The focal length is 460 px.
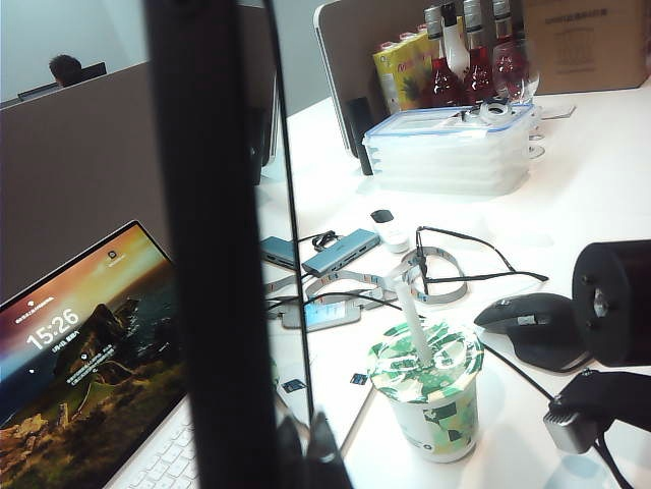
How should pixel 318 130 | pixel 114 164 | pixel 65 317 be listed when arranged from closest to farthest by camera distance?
pixel 65 317
pixel 114 164
pixel 318 130

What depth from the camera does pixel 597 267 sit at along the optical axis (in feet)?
0.757

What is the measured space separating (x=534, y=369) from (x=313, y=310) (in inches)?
10.91

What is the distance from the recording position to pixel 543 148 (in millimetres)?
871

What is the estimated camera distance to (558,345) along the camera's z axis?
0.430 m

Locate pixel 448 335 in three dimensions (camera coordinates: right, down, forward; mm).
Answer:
(92, 72, 373)

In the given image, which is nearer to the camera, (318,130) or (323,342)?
(323,342)

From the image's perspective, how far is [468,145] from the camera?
737mm

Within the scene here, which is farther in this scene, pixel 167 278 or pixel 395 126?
pixel 395 126

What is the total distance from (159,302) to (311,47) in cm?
254.4

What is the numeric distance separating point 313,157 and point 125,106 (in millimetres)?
620

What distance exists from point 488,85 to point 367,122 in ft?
0.807

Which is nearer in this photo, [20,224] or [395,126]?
[20,224]

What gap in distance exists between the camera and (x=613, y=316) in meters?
0.218

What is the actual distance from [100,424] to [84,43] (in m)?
4.508

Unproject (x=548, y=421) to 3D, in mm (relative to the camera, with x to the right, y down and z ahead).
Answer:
(140, 114, 302)

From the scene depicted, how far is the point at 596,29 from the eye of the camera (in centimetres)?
100.2

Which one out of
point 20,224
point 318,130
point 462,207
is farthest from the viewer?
point 318,130

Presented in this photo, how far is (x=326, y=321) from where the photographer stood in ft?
1.912

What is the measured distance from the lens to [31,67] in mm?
3803

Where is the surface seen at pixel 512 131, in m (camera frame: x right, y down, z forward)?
(0.274, -0.175, 0.713)

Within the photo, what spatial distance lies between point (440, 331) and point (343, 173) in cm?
72.1

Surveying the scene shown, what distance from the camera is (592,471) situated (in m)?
0.344
